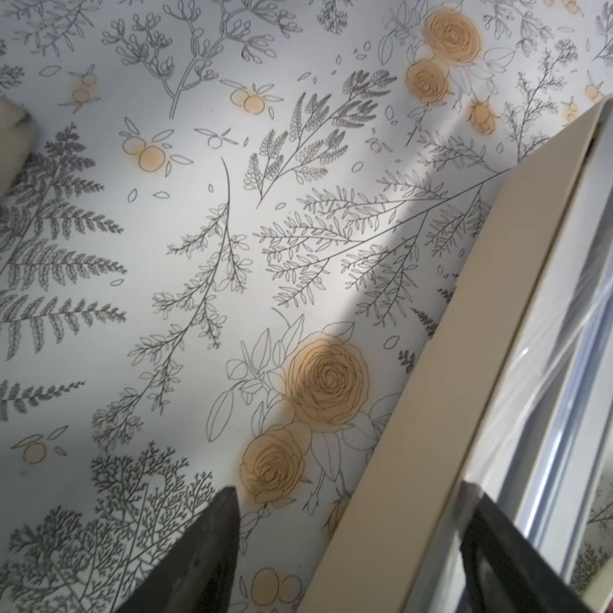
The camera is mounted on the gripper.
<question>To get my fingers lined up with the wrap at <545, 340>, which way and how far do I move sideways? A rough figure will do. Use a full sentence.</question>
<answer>Measured sideways from the fingers, the position of the wrap at <545, 340> is 6 centimetres right.</answer>
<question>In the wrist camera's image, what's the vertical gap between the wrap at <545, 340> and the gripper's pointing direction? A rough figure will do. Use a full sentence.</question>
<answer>The vertical component of the wrap at <545, 340>'s offset from the gripper axis, in the wrist image, is 3 centimetres up.</answer>
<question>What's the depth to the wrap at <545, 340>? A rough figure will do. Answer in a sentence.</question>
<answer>The distance between the camera and the wrap at <545, 340> comes out to 11 centimetres.</answer>
